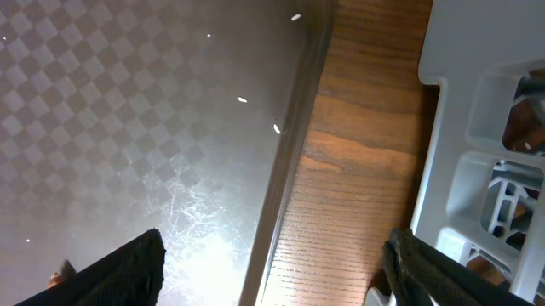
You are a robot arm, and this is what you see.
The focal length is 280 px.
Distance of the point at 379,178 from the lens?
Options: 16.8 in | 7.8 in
7.8 in
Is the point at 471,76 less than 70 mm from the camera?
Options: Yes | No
No
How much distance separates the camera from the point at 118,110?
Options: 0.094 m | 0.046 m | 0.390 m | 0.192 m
0.192 m
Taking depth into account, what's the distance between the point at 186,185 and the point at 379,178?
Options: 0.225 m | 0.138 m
0.138 m
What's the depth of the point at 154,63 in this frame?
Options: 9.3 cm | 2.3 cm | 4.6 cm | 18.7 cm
18.7 cm
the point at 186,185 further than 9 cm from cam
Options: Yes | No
Yes
